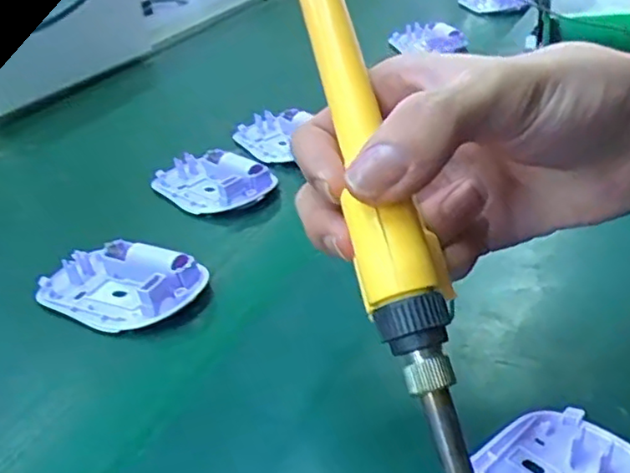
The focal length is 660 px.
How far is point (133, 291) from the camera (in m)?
0.326
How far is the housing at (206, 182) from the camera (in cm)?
43.4
